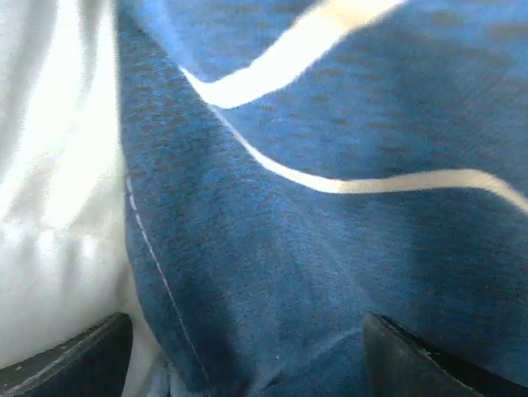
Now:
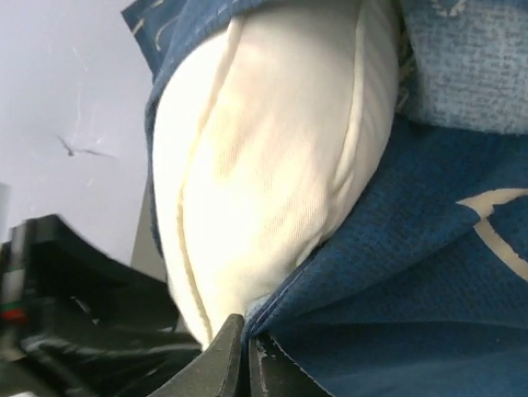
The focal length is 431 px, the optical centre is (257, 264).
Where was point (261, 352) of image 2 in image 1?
on the gripper
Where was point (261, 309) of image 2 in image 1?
moved
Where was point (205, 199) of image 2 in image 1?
out of view
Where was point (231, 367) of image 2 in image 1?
on the gripper
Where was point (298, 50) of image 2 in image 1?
out of view
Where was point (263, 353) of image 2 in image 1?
on the gripper
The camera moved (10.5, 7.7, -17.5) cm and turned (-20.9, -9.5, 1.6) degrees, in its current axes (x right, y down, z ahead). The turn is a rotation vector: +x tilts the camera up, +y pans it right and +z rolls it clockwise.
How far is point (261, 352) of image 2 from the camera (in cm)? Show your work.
Same point in image 1: it moves with the camera, so can't triangulate
Estimated depth ≈ 10.5 cm
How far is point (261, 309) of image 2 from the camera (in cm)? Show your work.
Same point in image 1: it moved, so can't triangulate
Estimated depth ≈ 13.0 cm
